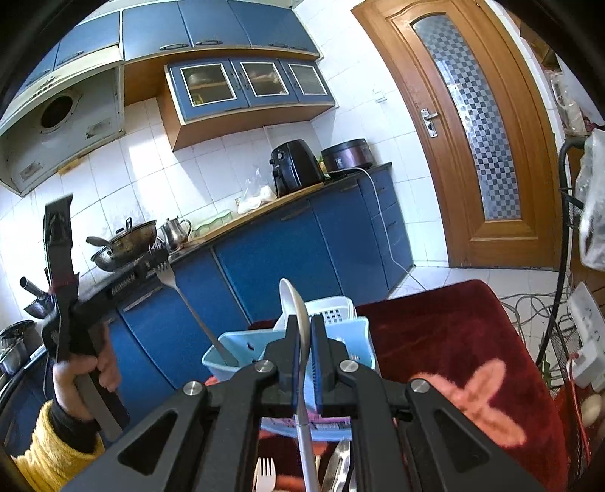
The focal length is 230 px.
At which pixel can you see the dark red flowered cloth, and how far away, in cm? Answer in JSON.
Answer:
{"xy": [435, 333], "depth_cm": 31.3}

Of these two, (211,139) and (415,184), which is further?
(415,184)

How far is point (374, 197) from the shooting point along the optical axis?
4.167ft

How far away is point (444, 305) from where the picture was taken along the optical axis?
35.8 cm

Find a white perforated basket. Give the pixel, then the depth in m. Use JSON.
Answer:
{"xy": [333, 310], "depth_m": 0.382}

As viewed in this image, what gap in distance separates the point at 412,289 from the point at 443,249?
366mm

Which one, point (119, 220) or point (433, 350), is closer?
point (433, 350)

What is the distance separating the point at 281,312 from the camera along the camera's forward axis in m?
0.898

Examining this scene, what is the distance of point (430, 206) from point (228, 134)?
1358 mm

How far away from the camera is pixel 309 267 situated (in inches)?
38.84

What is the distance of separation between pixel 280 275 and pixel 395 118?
1.193 meters

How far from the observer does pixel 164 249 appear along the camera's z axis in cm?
24.8

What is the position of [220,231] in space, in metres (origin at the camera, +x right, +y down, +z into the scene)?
(-0.268, -0.103, 0.715)

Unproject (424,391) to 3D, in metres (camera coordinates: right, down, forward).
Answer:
(0.038, 0.041, 0.058)

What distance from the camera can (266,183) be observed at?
114.2 cm

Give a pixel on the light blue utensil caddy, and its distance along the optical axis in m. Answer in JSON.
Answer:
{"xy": [235, 348], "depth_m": 0.286}

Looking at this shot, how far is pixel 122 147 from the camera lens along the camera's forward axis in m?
0.841

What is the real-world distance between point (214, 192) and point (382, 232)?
100.4cm

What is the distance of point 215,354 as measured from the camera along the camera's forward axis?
262 millimetres

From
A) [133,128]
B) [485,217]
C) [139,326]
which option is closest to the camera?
[139,326]

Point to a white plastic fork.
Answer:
(265, 473)

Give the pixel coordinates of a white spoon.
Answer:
(293,303)
